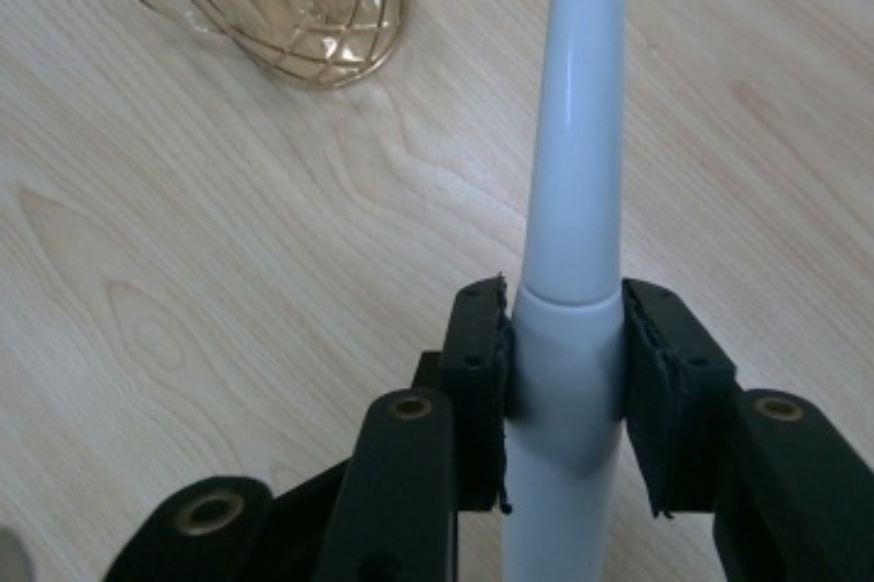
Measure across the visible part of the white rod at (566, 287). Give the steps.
Real span ≈ 1.5 cm
Edges: (523, 285), (619, 291)
Span in pixels = √((619 − 523)² + (291 − 285)²) = 96 px
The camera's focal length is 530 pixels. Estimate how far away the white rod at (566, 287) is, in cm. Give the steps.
Distance from the camera = focal length × real span / span in pixels = 530 × 1.5 / 96 = 8.3 cm
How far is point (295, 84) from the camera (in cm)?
21.4
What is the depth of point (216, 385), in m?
0.20
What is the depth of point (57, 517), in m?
0.19
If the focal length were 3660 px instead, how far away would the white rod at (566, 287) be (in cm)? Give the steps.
Distance from the camera = focal length × real span / span in pixels = 3660 × 1.5 / 96 = 57.2 cm
